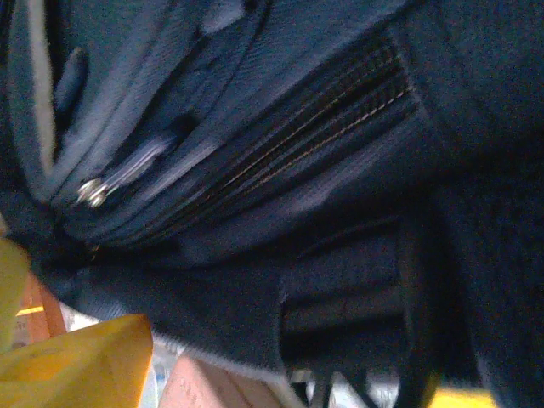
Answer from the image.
Q: Is the spot at pixel (173, 152) out past 0.22 meters from the camera? True or false?
A: false
Q: If I drew a straight line from the spot at pixel (133, 110) to the spot at pixel (214, 144), how long would it be (metres)?
A: 0.03
Q: What distance is there between the spot at pixel (370, 139) and the spot at pixel (472, 380) (metres)?
A: 0.05
Q: Give the depth of the spot at pixel (224, 102) relative to the camera. (in metres)
A: 0.08
Q: Given the spot at pixel (472, 380) and the spot at pixel (144, 339), return the one closer to the camera.
A: spot at pixel (472, 380)
Q: How far off is the spot at pixel (370, 139) from whoever took this picture (metres)?
A: 0.07
Q: distance from camera to the spot at pixel (214, 144) (metres)?
A: 0.09
Q: Depth to the spot at pixel (133, 110), please. (in metres)
A: 0.10
